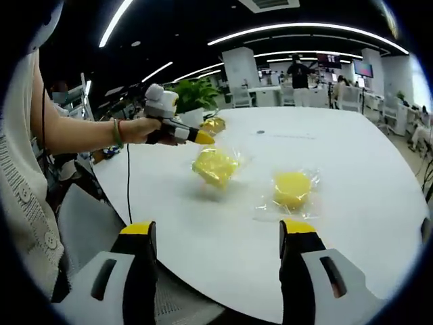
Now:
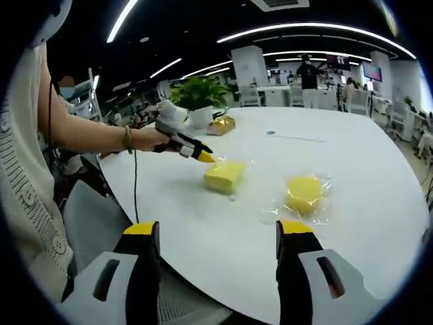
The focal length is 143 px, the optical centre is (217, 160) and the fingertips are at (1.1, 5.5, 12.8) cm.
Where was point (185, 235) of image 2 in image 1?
[178, 234]
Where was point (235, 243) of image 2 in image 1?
[226, 240]
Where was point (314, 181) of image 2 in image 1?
[303, 176]
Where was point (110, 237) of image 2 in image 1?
[105, 239]
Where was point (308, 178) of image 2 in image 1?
[296, 174]
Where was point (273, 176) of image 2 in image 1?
[263, 173]
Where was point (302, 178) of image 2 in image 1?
[291, 174]
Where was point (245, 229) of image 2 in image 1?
[236, 226]
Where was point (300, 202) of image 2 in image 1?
[289, 197]
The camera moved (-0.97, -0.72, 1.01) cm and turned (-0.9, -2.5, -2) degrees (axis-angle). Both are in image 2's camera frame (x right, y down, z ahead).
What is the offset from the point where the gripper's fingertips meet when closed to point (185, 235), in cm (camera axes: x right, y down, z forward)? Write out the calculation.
Match in image 1: (178, 234)
Lens distortion: too large to triangulate
Estimated depth ≈ 25.5 cm
Right of the camera ≈ -6.5 cm
Down from the camera ≈ 15.1 cm
Offset = (right, down, depth) - fingertips = (-6.5, 15.1, 25.5) - (1.1, 5.5, 12.8) = (-7.6, 9.6, 12.7) cm
Between the fingers? no
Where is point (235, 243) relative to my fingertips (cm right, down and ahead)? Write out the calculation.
Match in image 1: (226, 240)
Lens distortion: too large to triangulate
Estimated depth ≈ 22.0 cm
Right of the camera ≈ 3.1 cm
Down from the camera ≈ 14.6 cm
Offset = (right, down, depth) - fingertips = (3.1, 14.6, 22.0) - (1.1, 5.5, 12.8) = (2.0, 9.1, 9.2) cm
Between the fingers? no
